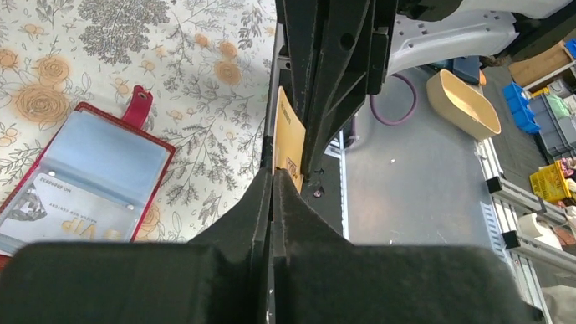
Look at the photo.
In the gripper's forward direction, the gap from the tips to the pale VIP card seen at (58, 213) measures 5.1 centimeters.
The left-right offset of the gold card seen at (290, 131) with respect to the end effector is 0.8 centimeters right.
The distance separating the card holder seen at (100, 165) from the fingertips is 23.8 centimeters.
